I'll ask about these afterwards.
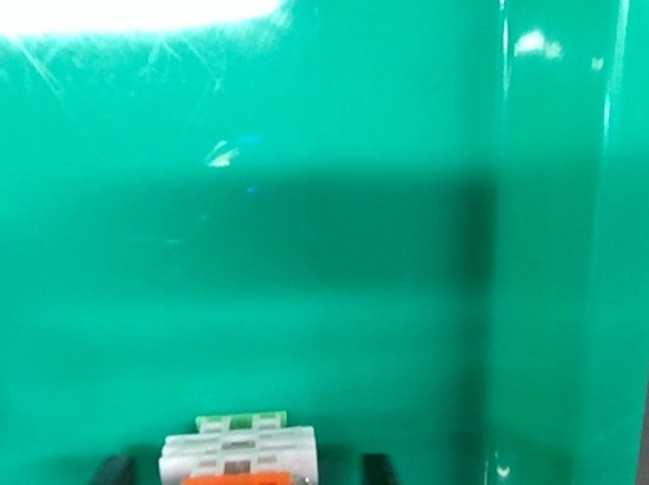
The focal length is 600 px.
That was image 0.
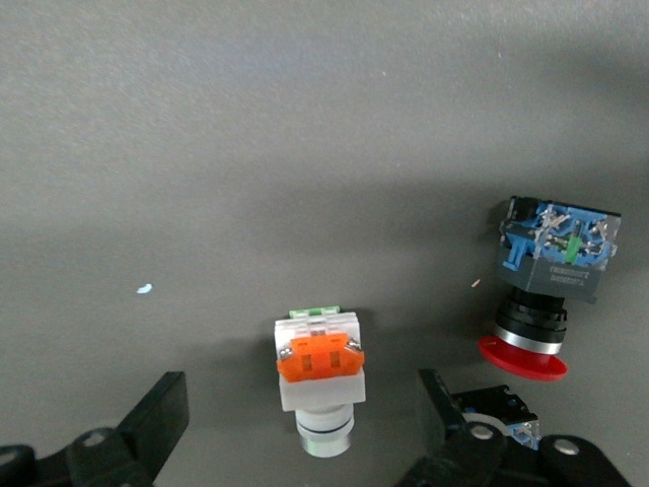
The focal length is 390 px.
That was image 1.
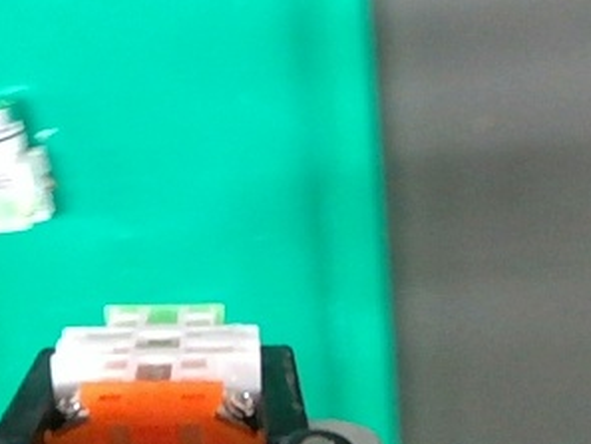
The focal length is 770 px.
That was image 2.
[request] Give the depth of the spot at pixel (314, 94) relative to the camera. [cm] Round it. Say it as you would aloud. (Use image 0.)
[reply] Fourteen centimetres.
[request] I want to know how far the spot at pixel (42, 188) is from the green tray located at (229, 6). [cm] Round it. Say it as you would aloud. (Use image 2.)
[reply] Thirteen centimetres.
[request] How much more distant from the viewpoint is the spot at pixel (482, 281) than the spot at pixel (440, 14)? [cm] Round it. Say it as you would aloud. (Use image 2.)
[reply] Six centimetres.
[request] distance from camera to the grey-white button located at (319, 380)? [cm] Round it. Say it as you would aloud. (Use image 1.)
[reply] Seventeen centimetres.
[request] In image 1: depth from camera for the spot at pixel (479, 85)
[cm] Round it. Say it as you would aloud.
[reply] Seventeen centimetres.
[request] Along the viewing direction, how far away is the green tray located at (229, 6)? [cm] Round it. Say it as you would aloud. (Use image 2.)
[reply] Thirty-six centimetres.
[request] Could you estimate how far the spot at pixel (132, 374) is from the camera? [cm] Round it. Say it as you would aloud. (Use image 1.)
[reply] Nineteen centimetres.
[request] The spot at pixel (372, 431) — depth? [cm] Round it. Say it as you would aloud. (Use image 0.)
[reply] Sixteen centimetres.
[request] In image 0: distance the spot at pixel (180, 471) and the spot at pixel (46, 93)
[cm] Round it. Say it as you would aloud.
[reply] Nine centimetres.
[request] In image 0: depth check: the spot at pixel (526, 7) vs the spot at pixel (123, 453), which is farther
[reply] The spot at pixel (123, 453).
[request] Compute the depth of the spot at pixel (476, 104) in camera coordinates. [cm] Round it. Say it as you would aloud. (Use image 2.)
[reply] Thirty-eight centimetres.
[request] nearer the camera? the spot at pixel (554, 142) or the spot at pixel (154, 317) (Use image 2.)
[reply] The spot at pixel (154, 317).
